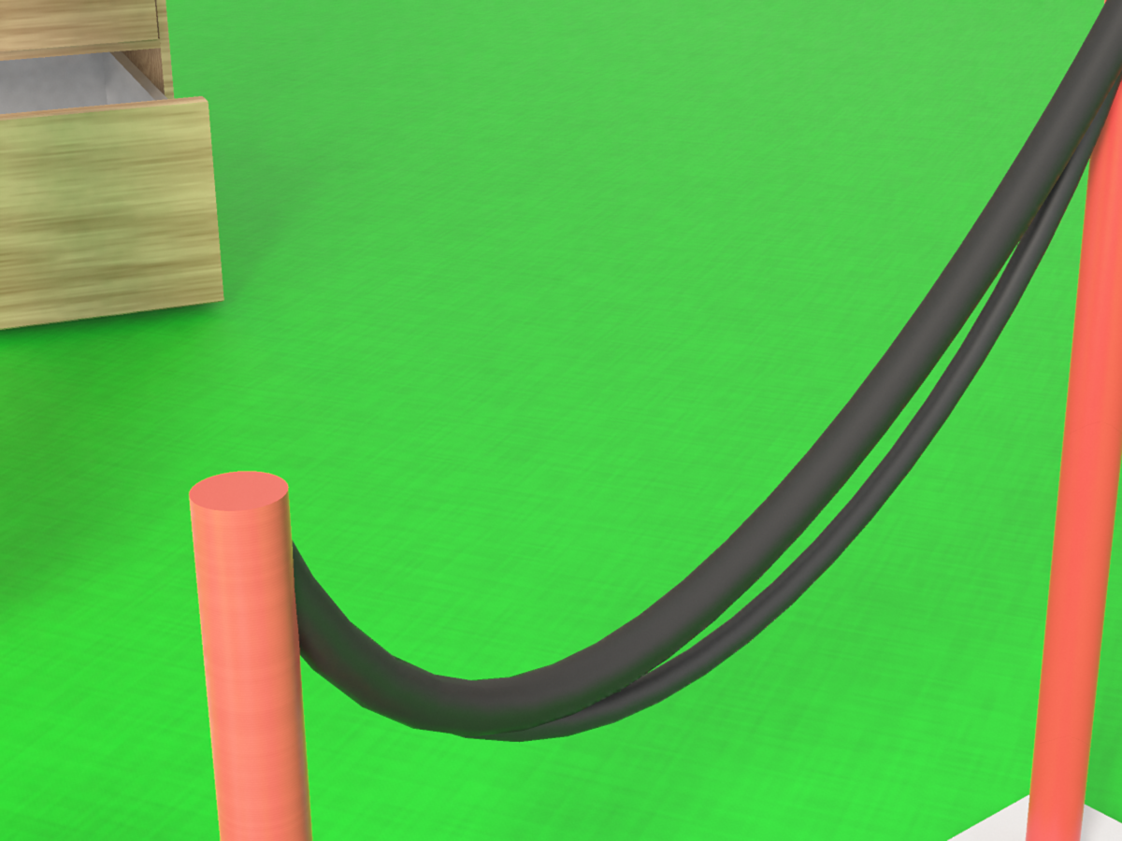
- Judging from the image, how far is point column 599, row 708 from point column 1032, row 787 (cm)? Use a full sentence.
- The direct distance between point column 599, row 708 and point column 1032, row 787 works out to 19.8 cm.
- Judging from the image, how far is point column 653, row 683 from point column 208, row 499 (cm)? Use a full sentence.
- The direct distance between point column 653, row 683 and point column 208, row 499 works out to 13.1 cm.
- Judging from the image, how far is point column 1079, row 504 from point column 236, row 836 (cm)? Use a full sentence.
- The direct distance between point column 1079, row 504 and point column 236, row 836 works out to 26.6 cm.
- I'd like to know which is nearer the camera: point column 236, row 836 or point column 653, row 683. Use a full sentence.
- Of point column 236, row 836 and point column 653, row 683, the shallower in depth is point column 236, row 836.
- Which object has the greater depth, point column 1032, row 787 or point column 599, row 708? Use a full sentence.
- Of the pair point column 1032, row 787 and point column 599, row 708, the one farther out is point column 1032, row 787.
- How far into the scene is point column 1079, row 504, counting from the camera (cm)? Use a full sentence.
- Point column 1079, row 504 appears at a camera distance of 52.8 cm.
